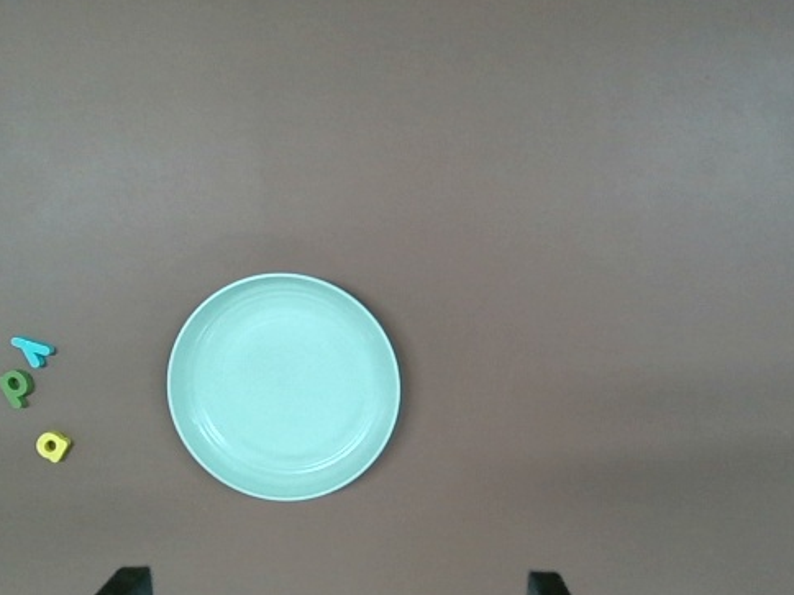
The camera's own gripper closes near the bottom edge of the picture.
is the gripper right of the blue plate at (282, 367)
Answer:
yep
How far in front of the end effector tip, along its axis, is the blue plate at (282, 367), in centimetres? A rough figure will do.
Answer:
40 centimetres
